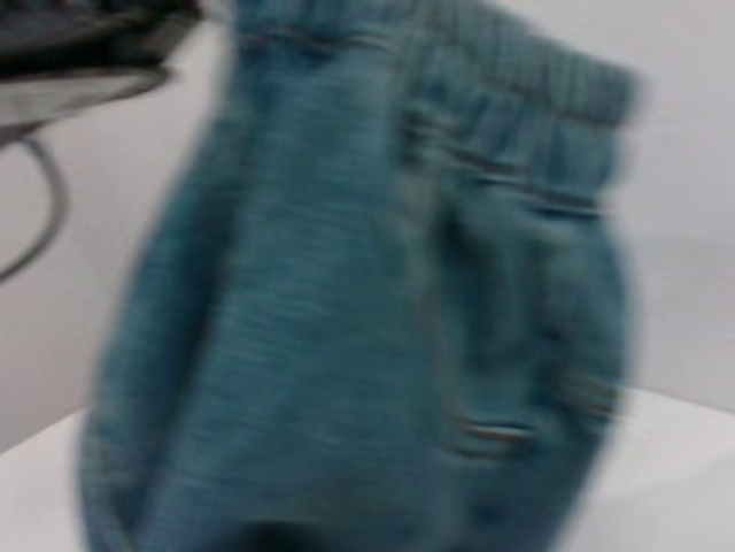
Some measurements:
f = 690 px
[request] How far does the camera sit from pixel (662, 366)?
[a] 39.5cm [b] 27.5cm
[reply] a
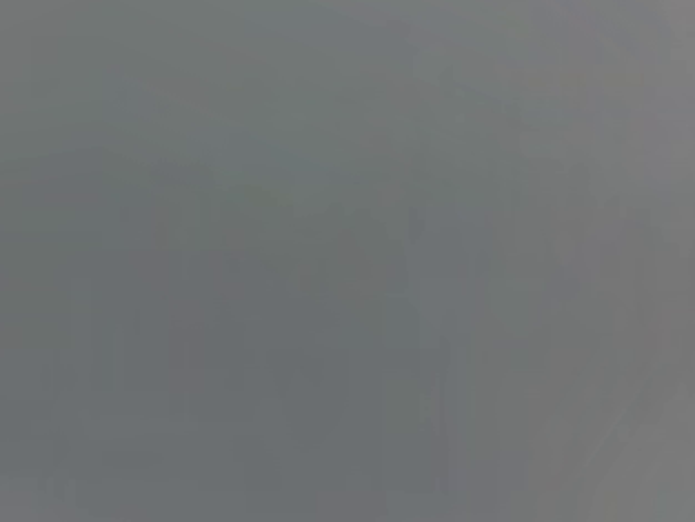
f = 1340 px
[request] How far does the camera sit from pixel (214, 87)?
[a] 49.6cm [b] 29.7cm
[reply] b
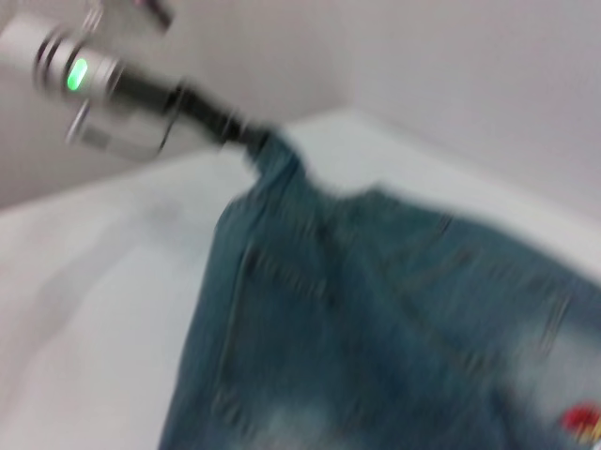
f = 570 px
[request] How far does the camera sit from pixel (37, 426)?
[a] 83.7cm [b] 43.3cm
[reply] b
